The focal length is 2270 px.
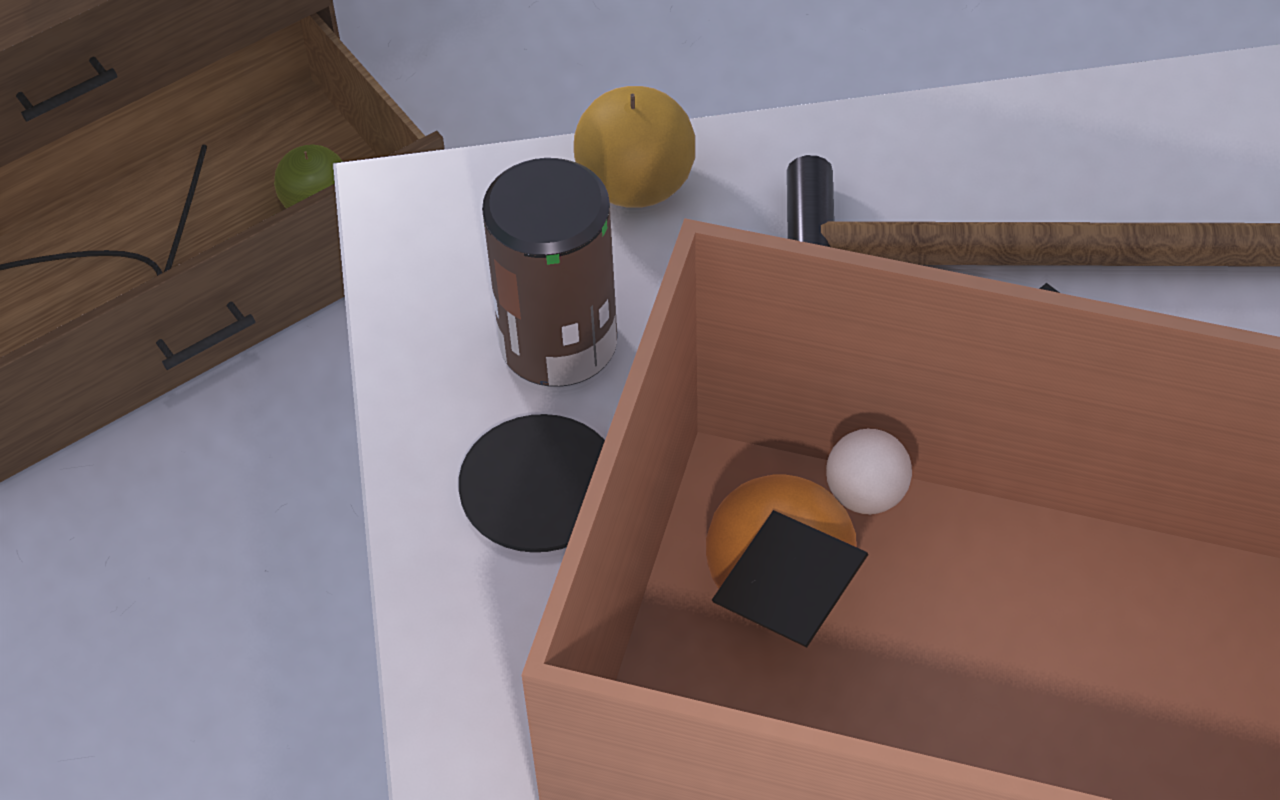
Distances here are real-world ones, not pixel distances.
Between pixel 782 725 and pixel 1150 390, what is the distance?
0.920 ft

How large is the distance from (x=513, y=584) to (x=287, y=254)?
1221mm

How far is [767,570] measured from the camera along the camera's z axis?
108.8 centimetres

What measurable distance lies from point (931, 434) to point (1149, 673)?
162 millimetres

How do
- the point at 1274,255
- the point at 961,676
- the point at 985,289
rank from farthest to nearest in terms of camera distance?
the point at 1274,255 → the point at 961,676 → the point at 985,289

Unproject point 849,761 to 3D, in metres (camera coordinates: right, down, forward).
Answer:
(0.086, 0.149, 0.935)

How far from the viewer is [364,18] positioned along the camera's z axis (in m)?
2.700

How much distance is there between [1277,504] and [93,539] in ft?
4.709

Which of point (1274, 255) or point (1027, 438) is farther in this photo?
point (1274, 255)

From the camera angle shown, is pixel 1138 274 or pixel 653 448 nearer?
pixel 653 448

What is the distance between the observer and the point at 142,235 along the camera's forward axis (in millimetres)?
2499

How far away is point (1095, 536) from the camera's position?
3.884 feet

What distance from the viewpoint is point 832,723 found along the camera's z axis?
1.124 metres

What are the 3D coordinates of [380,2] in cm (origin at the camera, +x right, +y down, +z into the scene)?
(-31.0, -47.5, 271.5)

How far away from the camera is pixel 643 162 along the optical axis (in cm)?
128.0

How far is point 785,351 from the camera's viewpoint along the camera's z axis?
3.773 ft

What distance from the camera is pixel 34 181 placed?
2479 mm
